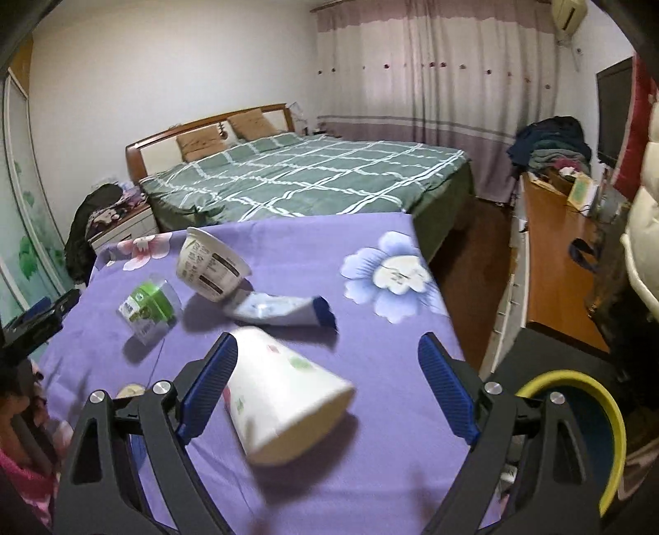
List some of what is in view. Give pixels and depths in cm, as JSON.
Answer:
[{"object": "paper cup", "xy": [284, 401], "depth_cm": 12.2}, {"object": "purple floral cloth", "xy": [396, 465], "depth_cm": 12.6}]

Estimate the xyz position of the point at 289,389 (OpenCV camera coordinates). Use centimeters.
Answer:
(-2.1, 6.8, 13.0)

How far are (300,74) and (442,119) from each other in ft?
6.07

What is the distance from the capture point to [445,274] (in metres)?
1.47

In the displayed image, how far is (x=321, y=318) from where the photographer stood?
0.23m

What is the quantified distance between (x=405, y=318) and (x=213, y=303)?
8.46 inches

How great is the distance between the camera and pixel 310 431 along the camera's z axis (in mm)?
132

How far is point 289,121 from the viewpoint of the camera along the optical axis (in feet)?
8.73

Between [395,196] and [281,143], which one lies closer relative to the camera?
[395,196]

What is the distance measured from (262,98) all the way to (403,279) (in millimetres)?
2958

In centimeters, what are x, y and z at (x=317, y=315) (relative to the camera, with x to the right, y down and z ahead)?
(-0.8, 4.2, 22.6)

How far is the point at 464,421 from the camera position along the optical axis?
62 mm

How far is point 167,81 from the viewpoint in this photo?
4.893 ft

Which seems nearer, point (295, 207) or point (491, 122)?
point (295, 207)

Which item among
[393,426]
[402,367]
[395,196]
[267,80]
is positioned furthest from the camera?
[267,80]

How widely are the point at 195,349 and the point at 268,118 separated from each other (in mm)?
2879

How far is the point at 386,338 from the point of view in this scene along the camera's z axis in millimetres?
217

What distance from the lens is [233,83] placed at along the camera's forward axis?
6.562 ft
